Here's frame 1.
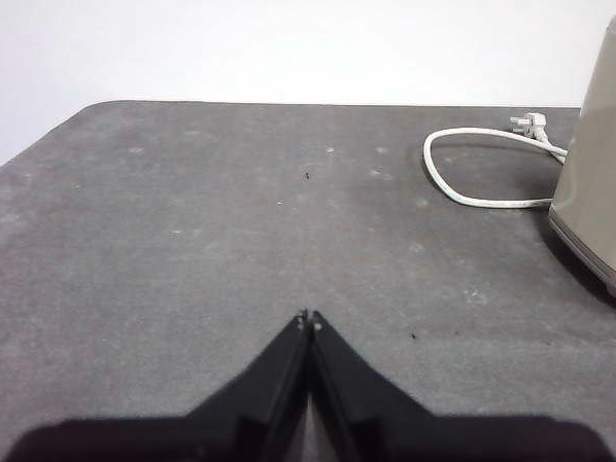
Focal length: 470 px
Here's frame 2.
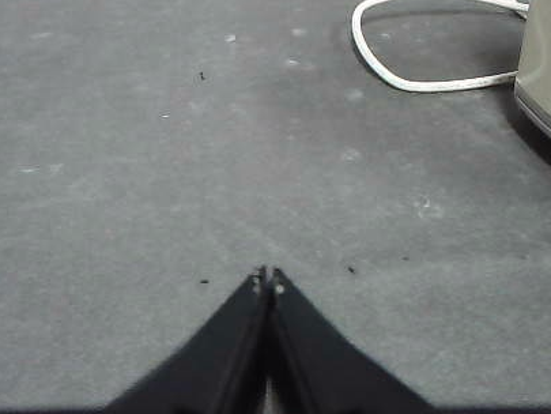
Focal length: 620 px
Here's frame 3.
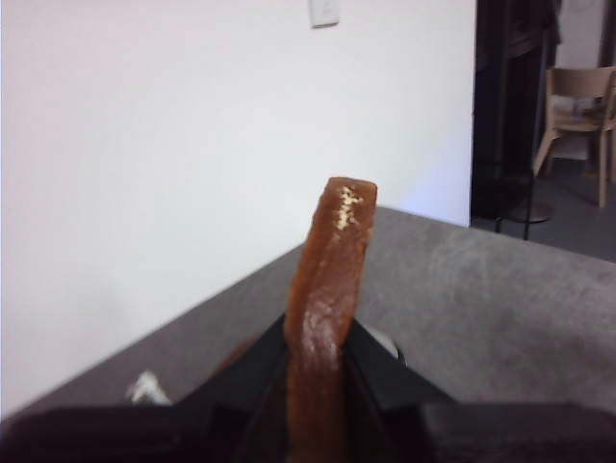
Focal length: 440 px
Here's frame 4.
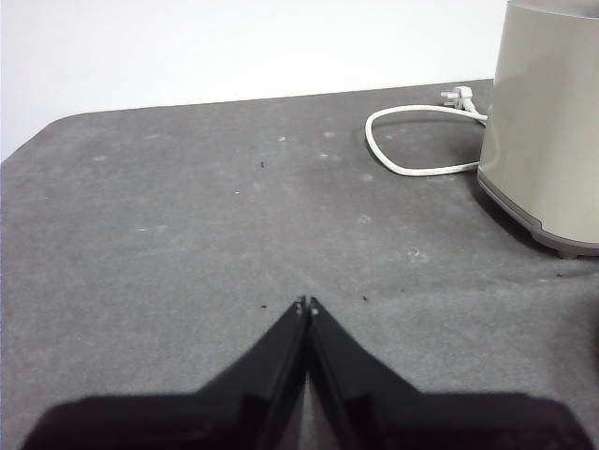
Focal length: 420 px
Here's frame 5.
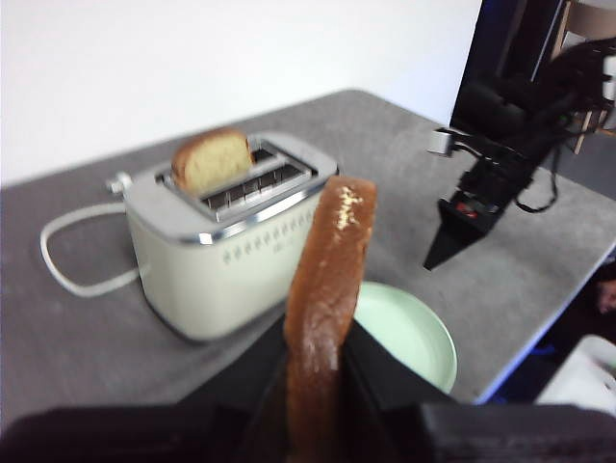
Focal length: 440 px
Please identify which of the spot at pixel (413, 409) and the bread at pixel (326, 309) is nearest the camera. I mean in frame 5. the spot at pixel (413, 409)
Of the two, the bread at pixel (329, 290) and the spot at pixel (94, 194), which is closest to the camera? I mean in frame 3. the bread at pixel (329, 290)
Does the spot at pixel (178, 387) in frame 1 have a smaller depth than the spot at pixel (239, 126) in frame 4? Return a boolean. true
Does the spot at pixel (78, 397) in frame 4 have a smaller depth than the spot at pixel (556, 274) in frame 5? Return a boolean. true
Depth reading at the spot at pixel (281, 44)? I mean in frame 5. about 40 inches
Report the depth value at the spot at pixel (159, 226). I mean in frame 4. about 16 inches
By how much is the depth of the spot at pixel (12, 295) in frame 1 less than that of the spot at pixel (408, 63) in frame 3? 32 inches
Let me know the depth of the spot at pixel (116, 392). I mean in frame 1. about 10 inches
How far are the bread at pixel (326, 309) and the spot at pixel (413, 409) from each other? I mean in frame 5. about 2 inches
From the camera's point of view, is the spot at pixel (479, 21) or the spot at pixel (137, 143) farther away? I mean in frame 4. the spot at pixel (479, 21)
